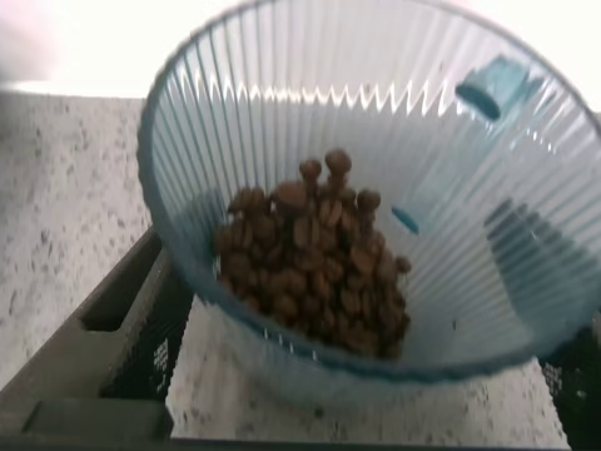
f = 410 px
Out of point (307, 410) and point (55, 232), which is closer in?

point (307, 410)

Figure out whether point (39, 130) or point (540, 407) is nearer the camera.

point (540, 407)

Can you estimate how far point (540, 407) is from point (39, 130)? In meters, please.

0.25

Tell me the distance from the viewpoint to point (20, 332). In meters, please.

0.15

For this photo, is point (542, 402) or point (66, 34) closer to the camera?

point (542, 402)

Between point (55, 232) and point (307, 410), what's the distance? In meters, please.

0.12

